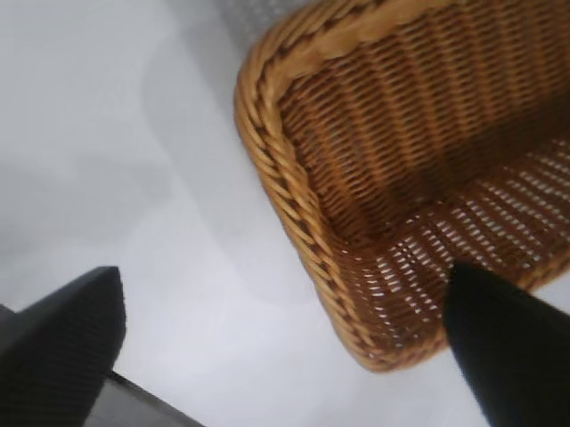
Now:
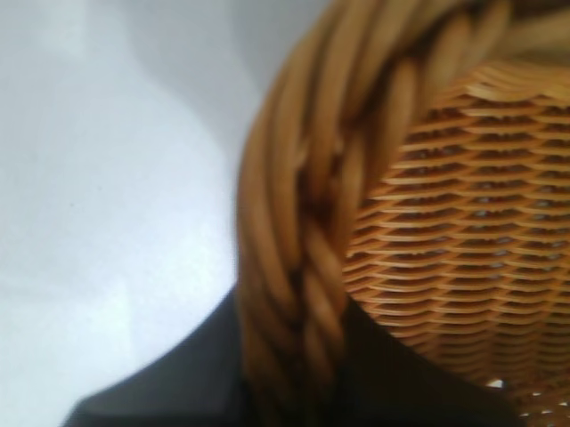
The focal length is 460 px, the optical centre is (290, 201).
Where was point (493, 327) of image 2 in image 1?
[412, 174]
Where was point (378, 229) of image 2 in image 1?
[321, 144]
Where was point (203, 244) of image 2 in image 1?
[236, 192]
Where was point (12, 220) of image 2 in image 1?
[137, 216]
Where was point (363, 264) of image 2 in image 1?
[322, 166]
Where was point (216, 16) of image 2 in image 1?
[197, 73]
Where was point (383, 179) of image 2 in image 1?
[311, 117]
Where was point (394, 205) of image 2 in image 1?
[323, 128]
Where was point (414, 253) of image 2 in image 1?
[347, 150]
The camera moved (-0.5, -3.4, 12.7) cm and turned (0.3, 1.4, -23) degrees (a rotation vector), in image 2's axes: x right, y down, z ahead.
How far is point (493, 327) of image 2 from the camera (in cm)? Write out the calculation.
Same point in image 1: (412, 174)
Lens distortion: small
Without the rotation = (412, 174) rotated by (-0.3, -1.4, 23) degrees = (401, 224)
Disparity in y = 224 - 327 = -103 px
Pixels from centre = 224 - 201 = 23 px
Depth = (focal length * move down - pixels from centre * move ahead) / disparity = (460 * (-3.4) - 23 * 12.7) / (-103) = (-1564 - 292.1) / (-103) = -1856.1 / (-103) = 18.0 cm
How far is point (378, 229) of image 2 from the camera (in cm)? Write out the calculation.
Same point in image 1: (321, 144)
Lens distortion: small
Without the rotation = (321, 144) rotated by (-0.3, -1.4, 23) degrees = (329, 161)
Disparity in y = 161 - 229 = -68 px
Pixels from centre = 161 - 201 = -40 px
Depth = (focal length * move down - pixels from centre * move ahead) / disparity = (460 * (-3.4) - (-40) * 12.7) / (-68) = (-1564 - (-508)) / (-68) = -1056 / (-68) = 15.5 cm
